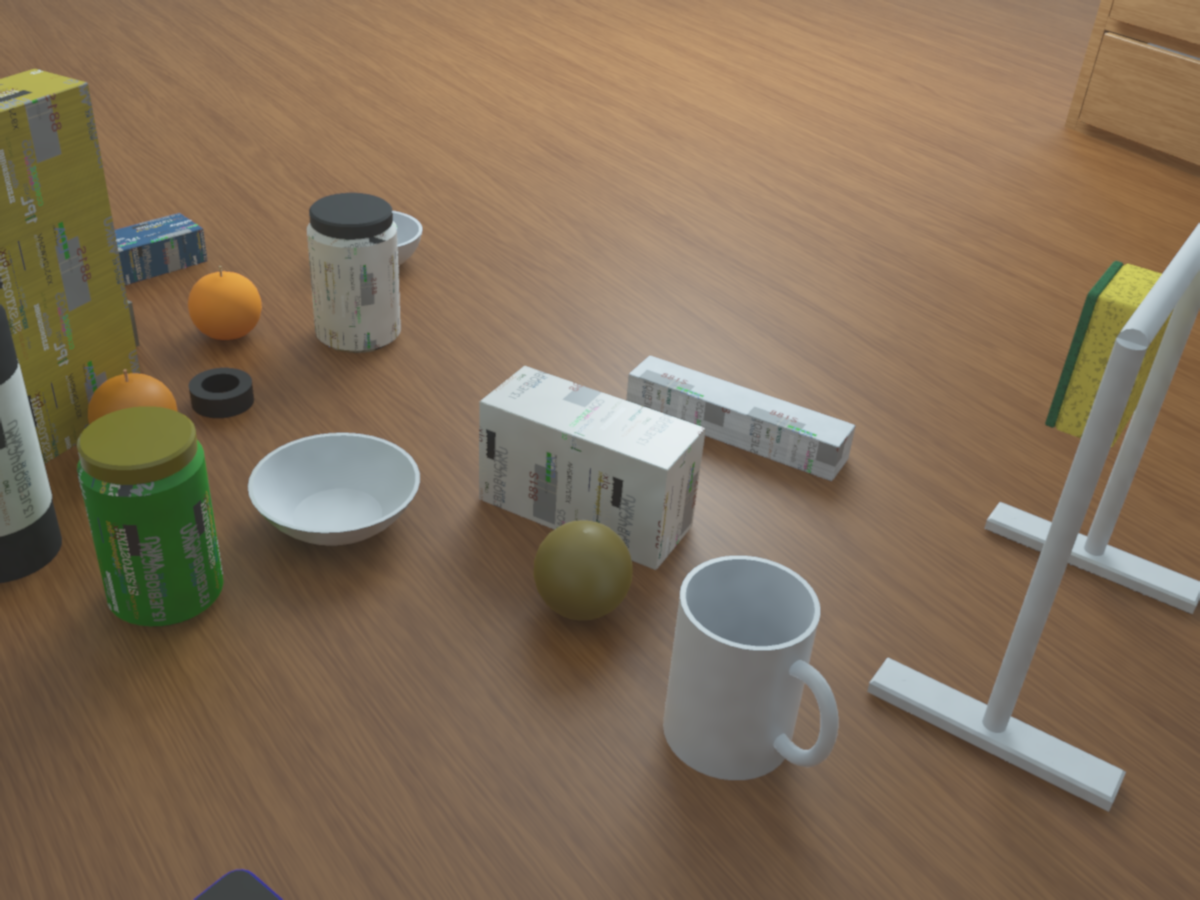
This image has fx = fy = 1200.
**Question:** how much behind the mug @ 739,684 is the jar @ 354,272
(Unit: centimetres)
**Answer:** 38.2 centimeters.

**Question:** how much behind the point at 962,678 is the box @ 743,417
(Unit: centimetres)
**Answer:** 19.5 centimeters.

**Question:** how much behind the point at 636,651 is the point at 1117,445
(Unit: centimetres)
**Answer:** 25.3 centimeters.

**Question:** how much behind the point at 35,167 is the point at 393,235
(Unit: centimetres)
**Answer:** 22.4 centimeters.

